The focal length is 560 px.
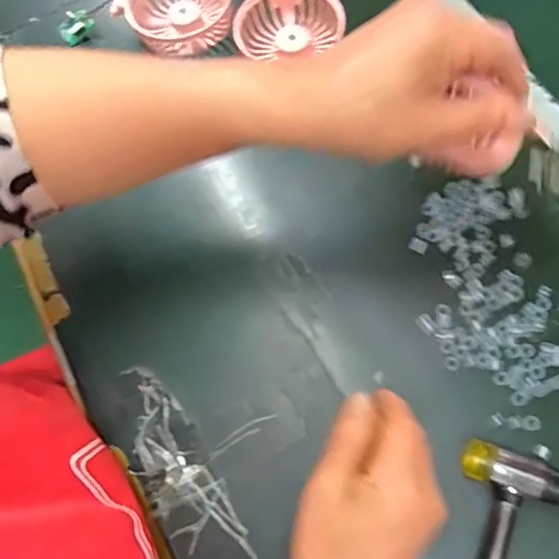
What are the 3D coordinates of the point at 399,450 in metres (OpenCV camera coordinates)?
(0.068, 0.095, 0.308)

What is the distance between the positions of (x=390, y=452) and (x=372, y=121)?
0.179 metres

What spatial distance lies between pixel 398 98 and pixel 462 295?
17.2 centimetres

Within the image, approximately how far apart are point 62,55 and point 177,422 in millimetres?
239

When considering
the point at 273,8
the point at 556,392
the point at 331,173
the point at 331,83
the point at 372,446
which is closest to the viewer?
the point at 331,83

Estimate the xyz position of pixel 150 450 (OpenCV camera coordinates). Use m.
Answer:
(-0.085, 0.117, 0.397)

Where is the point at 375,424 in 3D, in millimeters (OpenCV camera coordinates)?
(57, 83, 320)

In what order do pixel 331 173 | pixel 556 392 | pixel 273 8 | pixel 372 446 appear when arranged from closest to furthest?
pixel 372 446, pixel 556 392, pixel 331 173, pixel 273 8

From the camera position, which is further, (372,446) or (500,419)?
(500,419)

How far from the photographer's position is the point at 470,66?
0.277 metres

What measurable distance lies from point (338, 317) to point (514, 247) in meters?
0.162

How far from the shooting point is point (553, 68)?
84.1 cm

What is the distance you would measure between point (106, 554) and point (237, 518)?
10.7 cm

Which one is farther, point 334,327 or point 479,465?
point 334,327

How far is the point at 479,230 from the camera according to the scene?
405mm

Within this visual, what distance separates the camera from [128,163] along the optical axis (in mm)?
332

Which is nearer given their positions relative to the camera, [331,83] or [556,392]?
[331,83]

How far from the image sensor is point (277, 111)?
291 mm

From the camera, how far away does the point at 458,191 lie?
41.6 cm

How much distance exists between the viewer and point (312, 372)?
15.65 inches

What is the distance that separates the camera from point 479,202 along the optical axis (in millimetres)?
411

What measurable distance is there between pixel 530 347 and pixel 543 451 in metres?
0.069

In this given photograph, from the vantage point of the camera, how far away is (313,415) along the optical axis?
385 mm
